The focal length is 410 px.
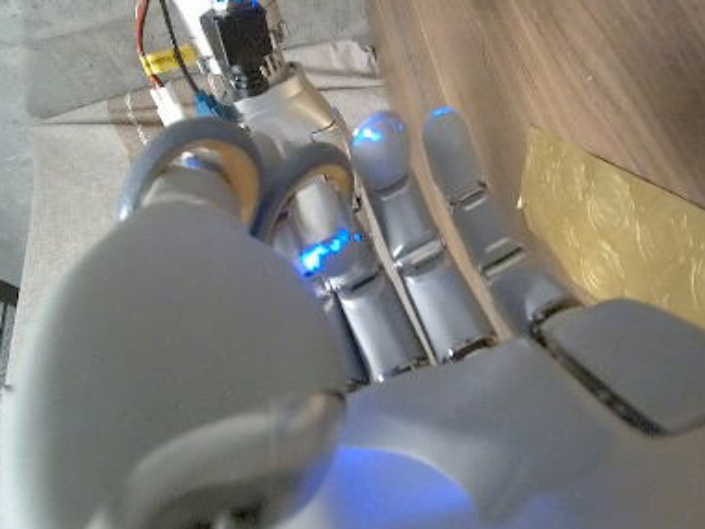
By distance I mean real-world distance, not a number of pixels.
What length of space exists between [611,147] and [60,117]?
120.4 centimetres

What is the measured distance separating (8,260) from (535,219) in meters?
1.861

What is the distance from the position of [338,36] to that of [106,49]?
53.1 centimetres

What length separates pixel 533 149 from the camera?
0.309 metres

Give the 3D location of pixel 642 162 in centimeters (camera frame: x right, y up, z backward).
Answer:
(14.5, 4.7, -20.6)

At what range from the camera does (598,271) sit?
25.6 cm

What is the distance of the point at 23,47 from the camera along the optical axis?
2.892 ft

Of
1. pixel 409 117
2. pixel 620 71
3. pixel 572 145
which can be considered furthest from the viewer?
pixel 409 117

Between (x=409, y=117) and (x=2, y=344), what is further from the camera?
(x=2, y=344)

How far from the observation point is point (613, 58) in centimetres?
21.2

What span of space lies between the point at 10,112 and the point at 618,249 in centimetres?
129.6

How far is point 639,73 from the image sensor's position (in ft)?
0.646

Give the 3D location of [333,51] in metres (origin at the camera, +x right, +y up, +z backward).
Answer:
(-0.048, 0.482, -1.009)

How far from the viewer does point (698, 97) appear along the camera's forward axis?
0.169m

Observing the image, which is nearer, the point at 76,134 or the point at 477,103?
the point at 477,103

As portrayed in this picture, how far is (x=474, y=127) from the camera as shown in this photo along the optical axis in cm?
42.6

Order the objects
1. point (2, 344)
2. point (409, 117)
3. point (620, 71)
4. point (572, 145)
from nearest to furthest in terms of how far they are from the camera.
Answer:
point (620, 71) < point (572, 145) < point (409, 117) < point (2, 344)

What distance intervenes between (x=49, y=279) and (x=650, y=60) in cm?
100.3

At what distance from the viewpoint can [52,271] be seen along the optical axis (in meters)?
0.845

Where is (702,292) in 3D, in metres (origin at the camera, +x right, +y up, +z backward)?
(0.154, -0.011, -0.184)

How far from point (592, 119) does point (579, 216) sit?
0.185 ft

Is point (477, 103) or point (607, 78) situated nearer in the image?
point (607, 78)

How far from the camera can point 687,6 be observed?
0.166 meters
